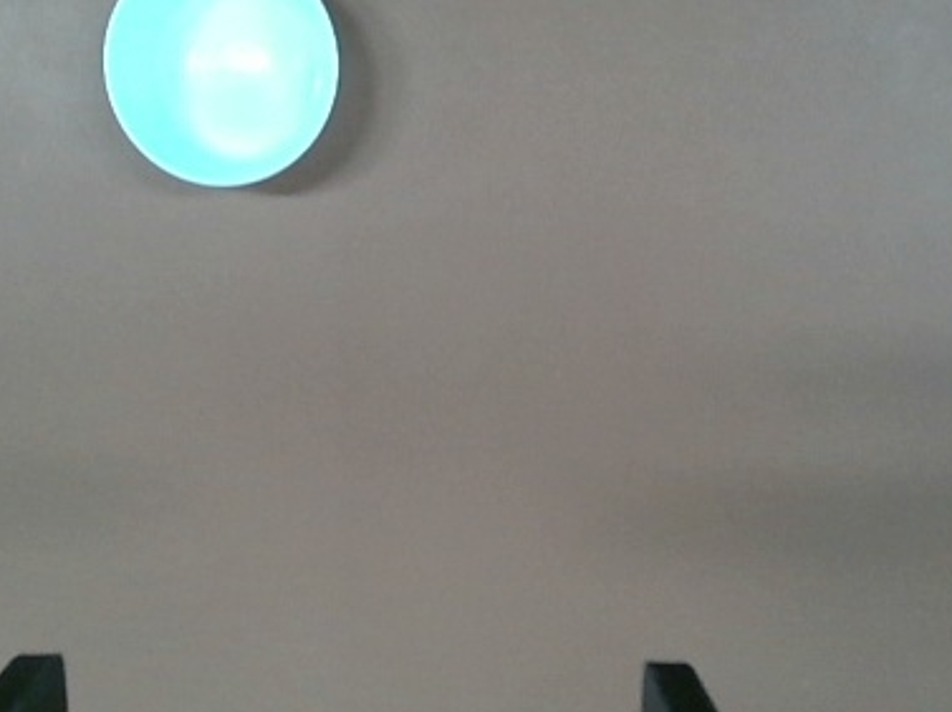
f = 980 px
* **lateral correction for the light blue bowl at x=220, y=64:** left
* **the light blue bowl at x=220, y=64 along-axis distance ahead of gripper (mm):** 384
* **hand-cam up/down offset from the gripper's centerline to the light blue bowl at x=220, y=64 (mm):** up: 158
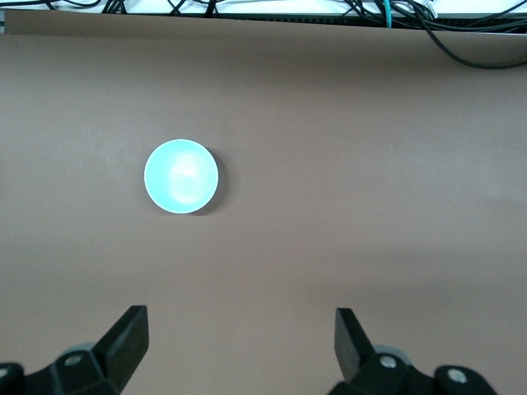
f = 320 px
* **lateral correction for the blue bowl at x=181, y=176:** left
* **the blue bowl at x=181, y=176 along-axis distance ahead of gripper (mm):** 398
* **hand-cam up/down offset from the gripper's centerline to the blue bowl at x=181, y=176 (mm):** up: 53
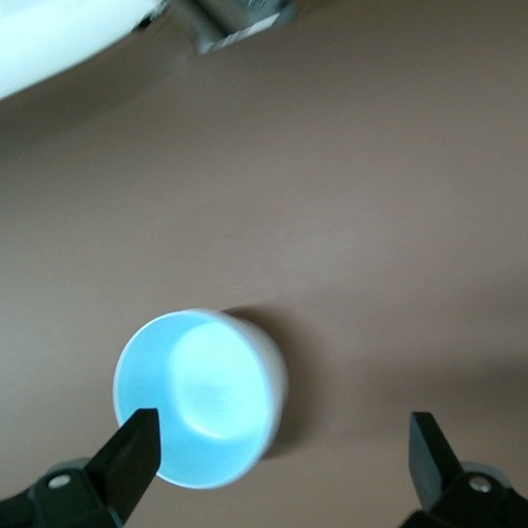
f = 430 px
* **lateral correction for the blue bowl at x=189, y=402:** left
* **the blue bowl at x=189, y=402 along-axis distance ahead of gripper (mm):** 171
